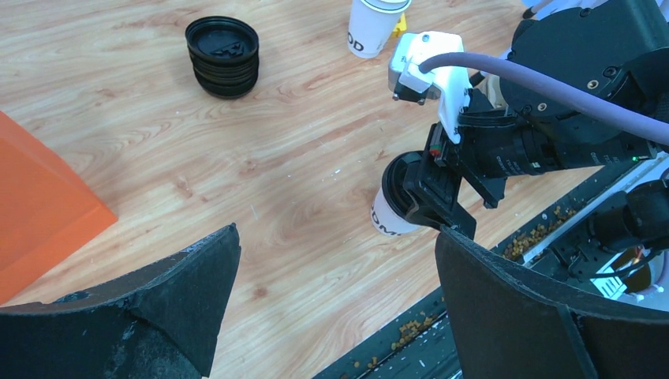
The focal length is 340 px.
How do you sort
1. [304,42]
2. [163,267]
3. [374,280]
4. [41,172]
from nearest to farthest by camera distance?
[163,267]
[41,172]
[374,280]
[304,42]

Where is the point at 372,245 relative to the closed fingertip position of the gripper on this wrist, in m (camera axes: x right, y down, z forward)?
(0.045, 0.055, 0.319)

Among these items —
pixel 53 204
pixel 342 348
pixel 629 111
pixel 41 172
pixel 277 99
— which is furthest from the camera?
pixel 277 99

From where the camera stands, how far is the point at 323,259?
0.45 meters

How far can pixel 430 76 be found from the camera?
0.23 meters

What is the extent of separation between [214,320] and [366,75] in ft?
1.72

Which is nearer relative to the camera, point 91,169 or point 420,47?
point 420,47

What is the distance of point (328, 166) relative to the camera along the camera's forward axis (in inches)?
19.63

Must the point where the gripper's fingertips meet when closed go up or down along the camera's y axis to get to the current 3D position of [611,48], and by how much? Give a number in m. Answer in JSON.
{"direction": "up", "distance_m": 0.083}

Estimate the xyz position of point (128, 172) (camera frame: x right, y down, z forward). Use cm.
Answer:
(-27.5, -2.6, 44.0)

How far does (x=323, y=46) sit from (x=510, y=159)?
0.43m

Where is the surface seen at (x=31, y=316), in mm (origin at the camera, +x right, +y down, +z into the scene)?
(-44, 18, 48)

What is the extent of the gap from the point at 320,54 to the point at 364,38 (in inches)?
3.11

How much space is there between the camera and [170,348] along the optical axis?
86 millimetres

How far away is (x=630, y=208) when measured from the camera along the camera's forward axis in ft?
1.55

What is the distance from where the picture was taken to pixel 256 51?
449 mm

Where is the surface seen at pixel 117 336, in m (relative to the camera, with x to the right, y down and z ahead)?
(-0.044, 0.028, 0.066)

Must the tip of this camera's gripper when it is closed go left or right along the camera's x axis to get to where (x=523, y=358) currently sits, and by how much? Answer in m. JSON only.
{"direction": "right", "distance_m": 0.044}

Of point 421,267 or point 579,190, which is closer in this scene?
point 421,267

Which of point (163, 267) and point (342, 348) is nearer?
point (163, 267)

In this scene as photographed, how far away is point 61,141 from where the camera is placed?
0.44 m

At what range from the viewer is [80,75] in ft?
1.56

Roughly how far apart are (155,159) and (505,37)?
68.0cm

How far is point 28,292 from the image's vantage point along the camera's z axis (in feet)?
1.22

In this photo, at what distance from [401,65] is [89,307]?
0.736ft

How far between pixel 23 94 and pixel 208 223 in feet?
1.00

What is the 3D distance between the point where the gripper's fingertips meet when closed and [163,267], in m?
0.07
